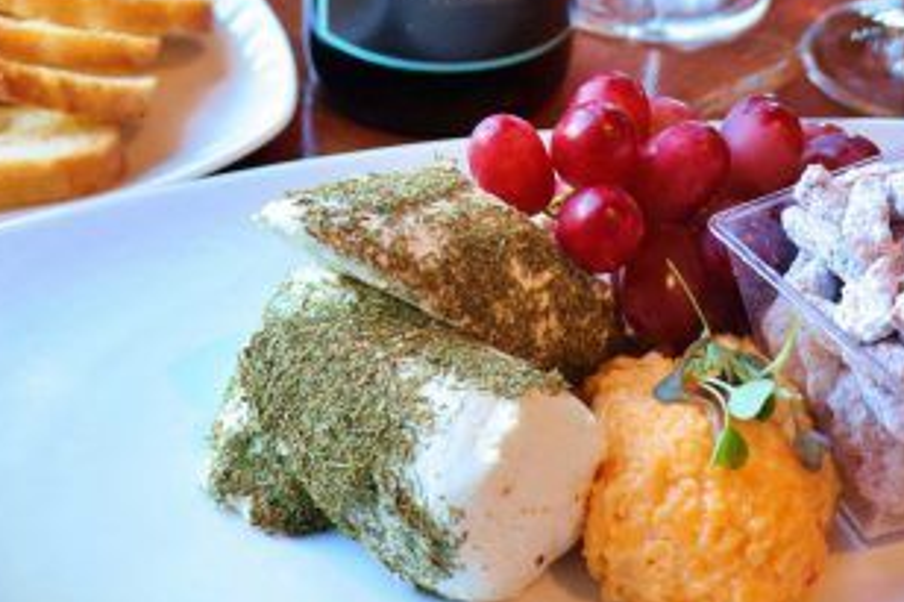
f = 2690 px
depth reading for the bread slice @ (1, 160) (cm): 63
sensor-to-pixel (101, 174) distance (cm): 64
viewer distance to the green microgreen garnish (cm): 53
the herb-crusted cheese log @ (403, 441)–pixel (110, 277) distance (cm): 11
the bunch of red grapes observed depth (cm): 59
